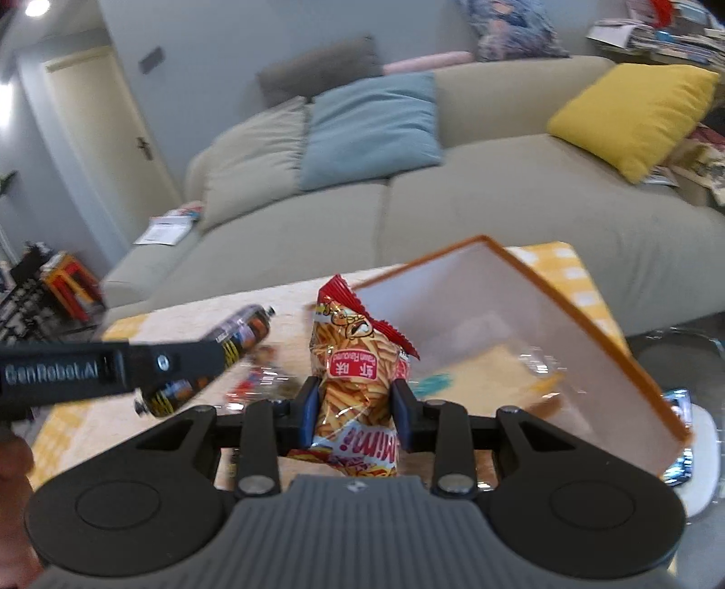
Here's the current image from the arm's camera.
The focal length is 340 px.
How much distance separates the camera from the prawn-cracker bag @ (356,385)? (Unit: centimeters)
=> About 12.5 cm.
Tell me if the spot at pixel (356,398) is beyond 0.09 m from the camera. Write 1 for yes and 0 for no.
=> 1
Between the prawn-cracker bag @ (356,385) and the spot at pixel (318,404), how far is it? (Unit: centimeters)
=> About 1.6 cm.
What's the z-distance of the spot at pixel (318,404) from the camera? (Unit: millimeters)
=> About 123 mm.
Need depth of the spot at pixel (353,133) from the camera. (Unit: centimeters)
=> About 90.1 cm.
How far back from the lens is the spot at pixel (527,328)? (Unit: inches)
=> About 12.7 in.
